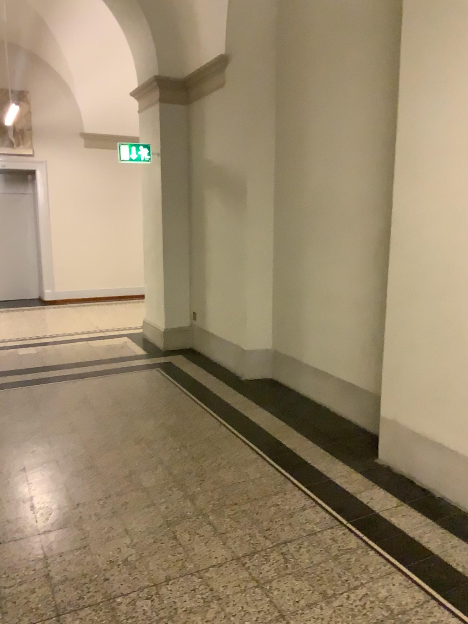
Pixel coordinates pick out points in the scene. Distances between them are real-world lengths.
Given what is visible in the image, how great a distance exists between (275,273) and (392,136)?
1887mm

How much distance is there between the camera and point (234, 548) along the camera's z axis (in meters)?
2.47

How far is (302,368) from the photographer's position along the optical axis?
4.60 m

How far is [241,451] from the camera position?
350 cm

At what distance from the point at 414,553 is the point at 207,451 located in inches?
58.5

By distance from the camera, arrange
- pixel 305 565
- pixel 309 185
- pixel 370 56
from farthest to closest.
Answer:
pixel 309 185, pixel 370 56, pixel 305 565

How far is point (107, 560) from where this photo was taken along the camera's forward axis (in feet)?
7.81

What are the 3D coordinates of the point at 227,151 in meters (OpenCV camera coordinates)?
(-0.06, -1.42, 4.79)

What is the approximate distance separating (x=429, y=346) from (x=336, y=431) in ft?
3.85

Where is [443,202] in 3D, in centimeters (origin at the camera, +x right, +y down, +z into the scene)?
(111, -54, 274)

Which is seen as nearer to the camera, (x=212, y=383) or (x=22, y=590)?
(x=22, y=590)

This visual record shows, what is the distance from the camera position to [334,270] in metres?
4.07

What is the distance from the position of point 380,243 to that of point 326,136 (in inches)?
40.0

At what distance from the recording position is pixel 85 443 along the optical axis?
3.57 m

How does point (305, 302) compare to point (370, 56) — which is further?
point (305, 302)

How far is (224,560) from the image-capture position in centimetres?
239

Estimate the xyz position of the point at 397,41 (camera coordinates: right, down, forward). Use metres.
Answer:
(1.04, -1.67, 3.29)

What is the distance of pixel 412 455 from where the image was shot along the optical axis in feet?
10.2

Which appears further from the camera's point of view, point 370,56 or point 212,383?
point 212,383

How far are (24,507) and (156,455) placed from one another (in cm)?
88

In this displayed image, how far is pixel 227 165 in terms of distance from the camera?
4805 mm

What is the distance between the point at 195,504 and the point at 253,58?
3.69 meters

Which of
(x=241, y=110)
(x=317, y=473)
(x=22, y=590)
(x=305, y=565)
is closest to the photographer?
(x=22, y=590)
